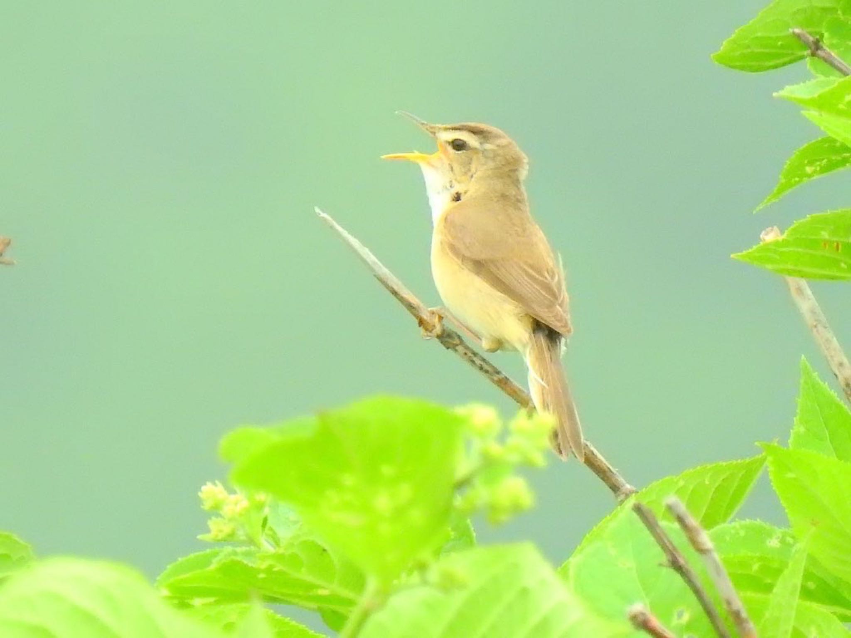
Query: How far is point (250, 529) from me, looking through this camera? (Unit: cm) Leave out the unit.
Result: 68.8
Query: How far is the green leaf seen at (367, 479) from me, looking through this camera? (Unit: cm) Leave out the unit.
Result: 57.2
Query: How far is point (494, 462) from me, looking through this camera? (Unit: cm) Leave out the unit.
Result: 57.5
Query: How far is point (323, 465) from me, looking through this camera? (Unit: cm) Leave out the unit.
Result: 57.1
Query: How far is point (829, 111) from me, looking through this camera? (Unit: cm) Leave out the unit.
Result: 69.3
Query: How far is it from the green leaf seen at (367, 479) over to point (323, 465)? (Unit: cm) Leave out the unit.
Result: 1.2
